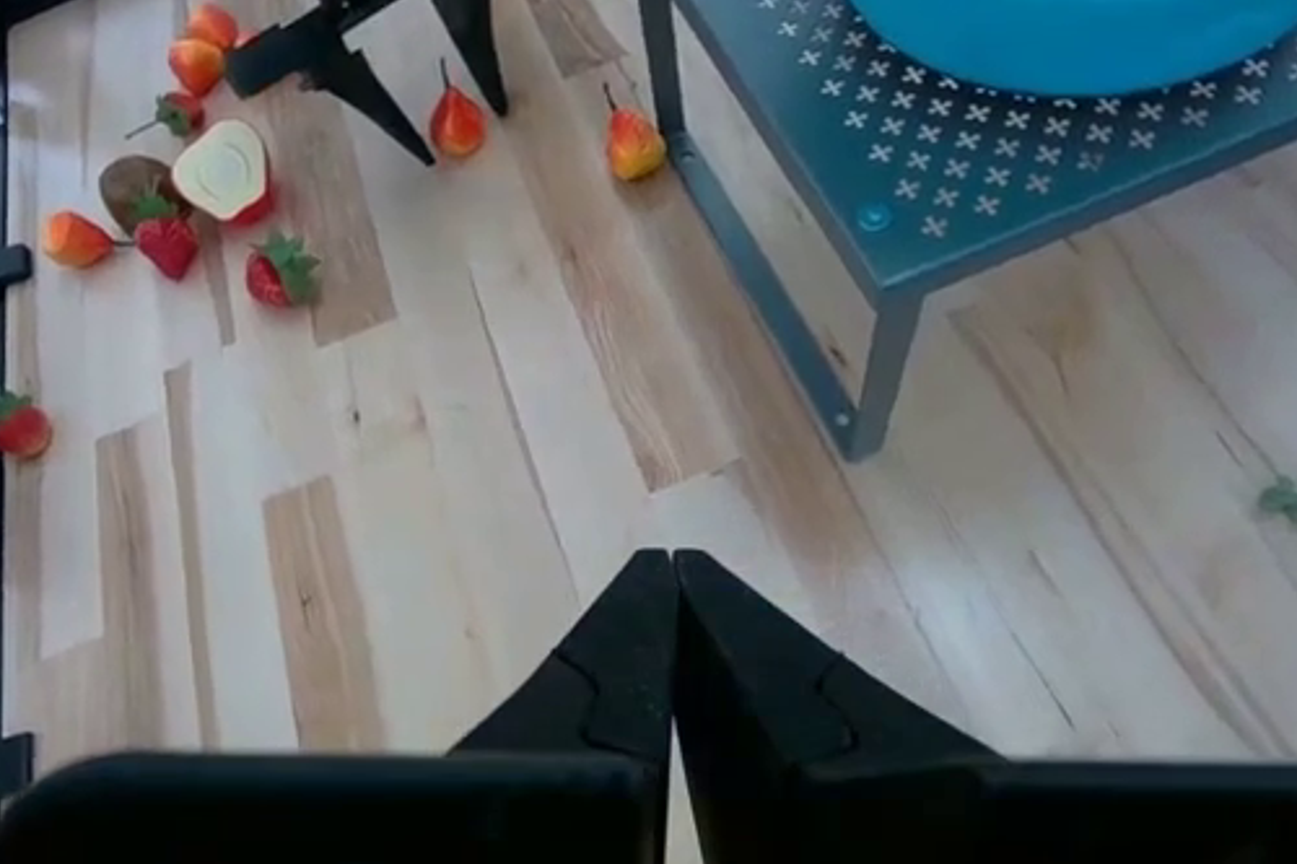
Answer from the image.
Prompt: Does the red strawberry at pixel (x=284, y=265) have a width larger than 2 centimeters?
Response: yes

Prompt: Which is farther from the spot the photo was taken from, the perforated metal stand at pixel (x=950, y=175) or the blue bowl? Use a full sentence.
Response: Comparing the blue bowl and the perforated metal stand at pixel (x=950, y=175), the more distant object is the perforated metal stand.

